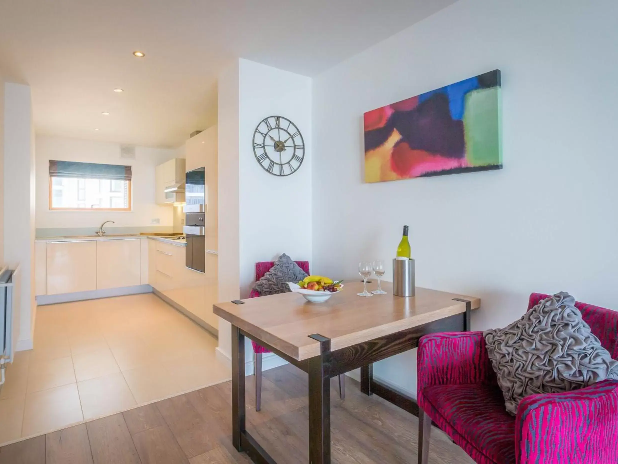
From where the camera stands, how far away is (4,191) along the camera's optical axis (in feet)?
10.00

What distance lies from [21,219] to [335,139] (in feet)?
9.36

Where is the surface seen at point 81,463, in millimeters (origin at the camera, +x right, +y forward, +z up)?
(-1105, 1720, -1125)

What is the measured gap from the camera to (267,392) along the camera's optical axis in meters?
2.50

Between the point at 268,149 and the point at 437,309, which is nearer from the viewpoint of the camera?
the point at 437,309

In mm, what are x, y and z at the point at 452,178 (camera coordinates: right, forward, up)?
(824, 2143, 311)

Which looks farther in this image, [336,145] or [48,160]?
[48,160]

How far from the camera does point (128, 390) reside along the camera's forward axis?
8.08 feet

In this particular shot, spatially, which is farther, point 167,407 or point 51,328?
point 51,328

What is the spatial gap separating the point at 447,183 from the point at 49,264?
198 inches

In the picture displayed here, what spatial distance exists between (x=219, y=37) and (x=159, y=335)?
279 centimetres

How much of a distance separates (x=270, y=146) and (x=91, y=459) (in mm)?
2267

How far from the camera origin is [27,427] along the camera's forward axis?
201 cm

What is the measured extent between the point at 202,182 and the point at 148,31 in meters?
1.50

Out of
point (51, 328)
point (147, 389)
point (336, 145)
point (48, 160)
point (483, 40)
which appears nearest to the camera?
point (483, 40)

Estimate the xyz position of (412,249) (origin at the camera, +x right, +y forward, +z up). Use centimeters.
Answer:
(66, 237, -11)

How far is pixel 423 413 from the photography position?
1607 millimetres

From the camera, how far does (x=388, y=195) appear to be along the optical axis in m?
2.50

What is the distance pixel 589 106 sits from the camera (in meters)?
1.62

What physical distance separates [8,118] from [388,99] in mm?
3236

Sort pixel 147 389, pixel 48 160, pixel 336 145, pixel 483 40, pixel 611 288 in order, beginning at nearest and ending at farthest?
pixel 611 288, pixel 483 40, pixel 147 389, pixel 336 145, pixel 48 160

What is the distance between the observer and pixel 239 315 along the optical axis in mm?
1593

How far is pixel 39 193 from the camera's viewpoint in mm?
5057
